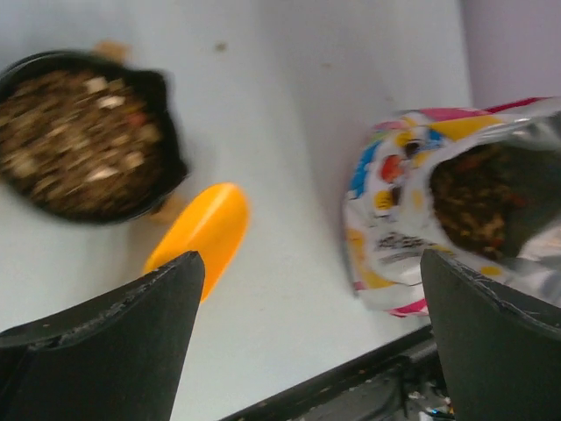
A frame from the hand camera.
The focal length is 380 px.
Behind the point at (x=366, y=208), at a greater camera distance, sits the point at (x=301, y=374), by 2.3 inches.
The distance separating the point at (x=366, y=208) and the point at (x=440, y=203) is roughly 3.6 inches.
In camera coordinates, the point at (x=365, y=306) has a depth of 20.0 inches.
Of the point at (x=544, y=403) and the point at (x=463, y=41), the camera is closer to the point at (x=544, y=403).
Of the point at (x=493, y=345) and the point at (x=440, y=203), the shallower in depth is the point at (x=493, y=345).
